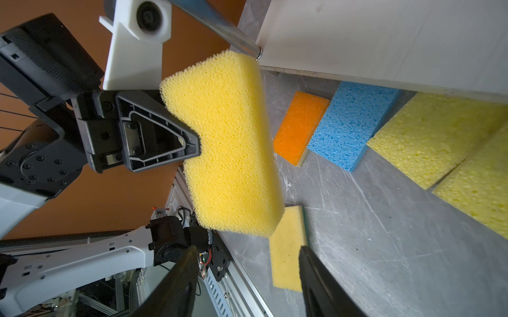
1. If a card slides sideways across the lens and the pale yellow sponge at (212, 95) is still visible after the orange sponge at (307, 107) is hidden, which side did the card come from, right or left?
right
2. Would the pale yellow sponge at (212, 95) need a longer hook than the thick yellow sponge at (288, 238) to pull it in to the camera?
no
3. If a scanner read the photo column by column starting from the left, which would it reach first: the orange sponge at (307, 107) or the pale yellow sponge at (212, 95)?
the pale yellow sponge
